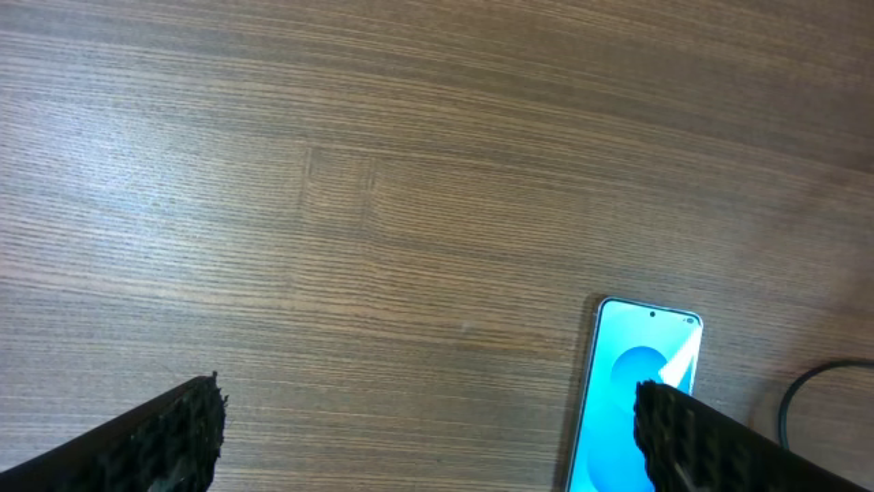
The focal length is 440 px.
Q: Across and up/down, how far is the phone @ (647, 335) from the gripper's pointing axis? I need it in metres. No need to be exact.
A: right: 0.13, down: 0.10
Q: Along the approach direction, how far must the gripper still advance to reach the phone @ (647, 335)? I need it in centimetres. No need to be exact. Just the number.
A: 15
